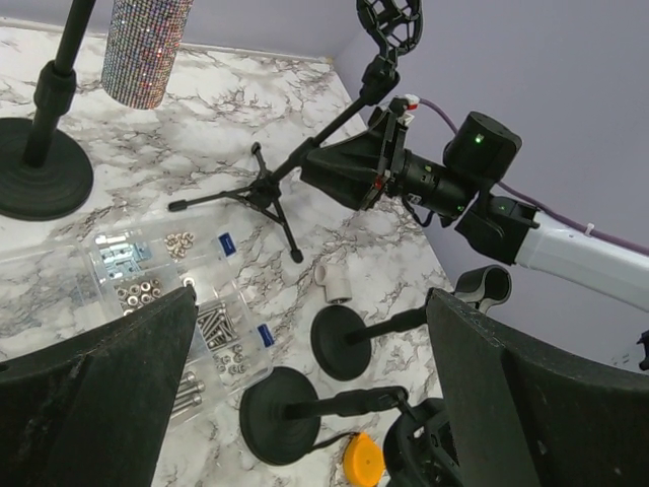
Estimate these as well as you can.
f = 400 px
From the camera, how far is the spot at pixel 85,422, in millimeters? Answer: 80 mm
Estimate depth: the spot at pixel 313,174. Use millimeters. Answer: 467 mm
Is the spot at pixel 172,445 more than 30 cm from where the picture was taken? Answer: yes
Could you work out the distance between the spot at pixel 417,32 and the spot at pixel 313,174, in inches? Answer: 7.2 in
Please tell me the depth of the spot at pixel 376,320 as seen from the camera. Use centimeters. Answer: 66.0 cm
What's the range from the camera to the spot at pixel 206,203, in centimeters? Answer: 52.2 cm
